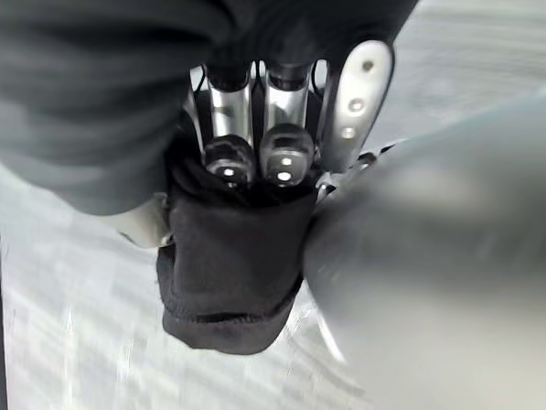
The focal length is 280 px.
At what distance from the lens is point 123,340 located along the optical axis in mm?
784

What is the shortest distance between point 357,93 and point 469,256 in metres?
0.050

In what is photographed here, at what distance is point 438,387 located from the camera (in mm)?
64

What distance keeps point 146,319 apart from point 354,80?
2.845 ft

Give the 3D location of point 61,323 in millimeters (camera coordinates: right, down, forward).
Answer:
(-699, 392, 857)

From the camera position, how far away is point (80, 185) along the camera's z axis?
0.067 meters

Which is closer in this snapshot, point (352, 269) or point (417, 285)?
point (417, 285)

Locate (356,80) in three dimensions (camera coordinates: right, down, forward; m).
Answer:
(0.022, -0.033, 0.077)

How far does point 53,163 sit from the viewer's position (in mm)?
60

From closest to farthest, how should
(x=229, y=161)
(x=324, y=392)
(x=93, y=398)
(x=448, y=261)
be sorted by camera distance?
(x=448, y=261) < (x=229, y=161) < (x=324, y=392) < (x=93, y=398)

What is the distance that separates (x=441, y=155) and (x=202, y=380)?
83.0cm

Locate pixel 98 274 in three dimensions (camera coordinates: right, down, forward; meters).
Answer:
(-0.540, 0.214, 0.817)

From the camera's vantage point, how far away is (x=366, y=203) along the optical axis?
9.1 centimetres

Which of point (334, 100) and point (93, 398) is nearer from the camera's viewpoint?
point (334, 100)

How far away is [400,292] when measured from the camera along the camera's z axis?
0.249 feet

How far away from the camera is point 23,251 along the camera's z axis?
922 mm

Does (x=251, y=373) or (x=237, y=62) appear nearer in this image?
(x=237, y=62)

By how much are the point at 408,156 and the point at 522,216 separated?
0.035 metres

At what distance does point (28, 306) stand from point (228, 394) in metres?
0.784

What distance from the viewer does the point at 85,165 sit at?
6.2 cm

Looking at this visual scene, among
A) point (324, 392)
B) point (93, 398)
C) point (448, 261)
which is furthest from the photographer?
point (93, 398)

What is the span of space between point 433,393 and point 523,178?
0.183ft

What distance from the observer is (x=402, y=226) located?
3.11 inches
